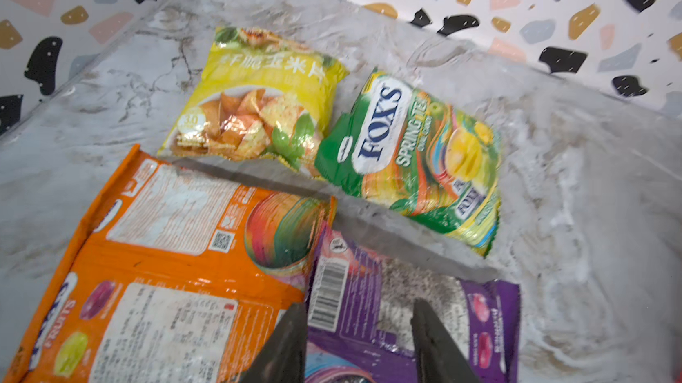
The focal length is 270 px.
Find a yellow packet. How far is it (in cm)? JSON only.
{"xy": [256, 112], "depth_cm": 20.5}
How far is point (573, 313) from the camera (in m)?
0.21
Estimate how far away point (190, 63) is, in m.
0.28
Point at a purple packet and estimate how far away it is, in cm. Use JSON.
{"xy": [365, 287], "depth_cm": 15.7}
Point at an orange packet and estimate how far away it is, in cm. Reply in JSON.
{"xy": [183, 271], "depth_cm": 15.5}
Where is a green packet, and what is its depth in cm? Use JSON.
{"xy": [408, 154], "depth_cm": 21.4}
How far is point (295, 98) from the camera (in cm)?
21.3
